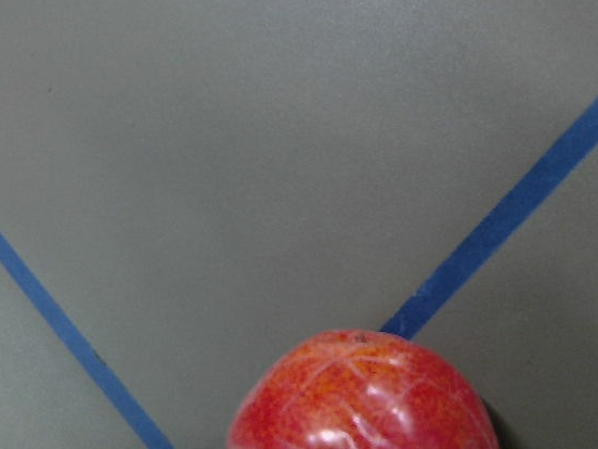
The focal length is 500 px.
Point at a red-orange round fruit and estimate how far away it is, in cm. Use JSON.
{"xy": [353, 388], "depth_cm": 13.1}
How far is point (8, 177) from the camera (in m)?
0.241
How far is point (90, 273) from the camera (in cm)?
22.2
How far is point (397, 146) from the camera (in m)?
0.180
